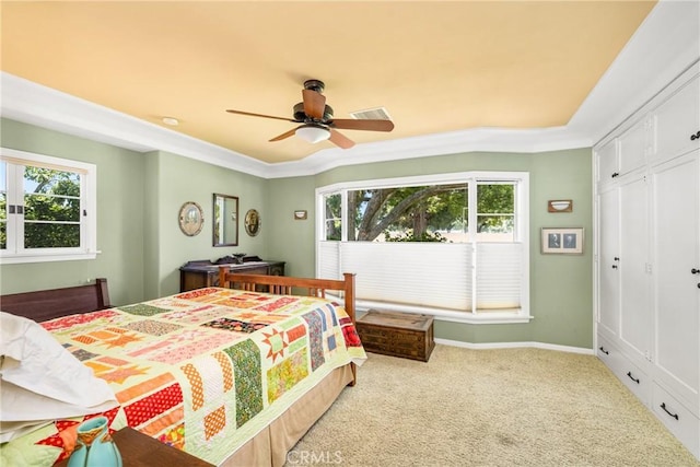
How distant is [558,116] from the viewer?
3137mm

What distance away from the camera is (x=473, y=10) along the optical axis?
5.46 ft

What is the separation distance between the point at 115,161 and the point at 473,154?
4.28 metres

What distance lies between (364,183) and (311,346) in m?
2.71

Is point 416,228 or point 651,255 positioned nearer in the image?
point 651,255

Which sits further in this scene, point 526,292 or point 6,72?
point 526,292

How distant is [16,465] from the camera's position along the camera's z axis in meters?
0.85

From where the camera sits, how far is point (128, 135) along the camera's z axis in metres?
3.34

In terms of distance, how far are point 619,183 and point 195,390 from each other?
3789 millimetres

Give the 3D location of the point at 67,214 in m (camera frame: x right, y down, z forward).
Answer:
(-2.92, -0.19, 3.12)

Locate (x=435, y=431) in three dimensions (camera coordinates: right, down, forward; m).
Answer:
(0.60, 1.39, 2.13)

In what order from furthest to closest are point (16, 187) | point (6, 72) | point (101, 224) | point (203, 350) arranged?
point (101, 224)
point (16, 187)
point (6, 72)
point (203, 350)

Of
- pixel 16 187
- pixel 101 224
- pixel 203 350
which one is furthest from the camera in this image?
pixel 101 224

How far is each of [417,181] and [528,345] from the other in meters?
2.47

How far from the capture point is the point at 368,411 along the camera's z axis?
2354mm

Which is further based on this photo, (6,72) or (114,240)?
(114,240)

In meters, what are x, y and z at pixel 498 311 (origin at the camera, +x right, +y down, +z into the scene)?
(1.86, 0.97, 3.79)

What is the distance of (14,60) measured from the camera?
215 centimetres

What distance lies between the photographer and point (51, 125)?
9.45 feet

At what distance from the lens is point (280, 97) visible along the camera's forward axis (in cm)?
271

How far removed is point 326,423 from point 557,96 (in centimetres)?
335

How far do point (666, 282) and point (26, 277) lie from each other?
5356 millimetres

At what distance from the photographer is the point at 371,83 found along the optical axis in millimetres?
2473
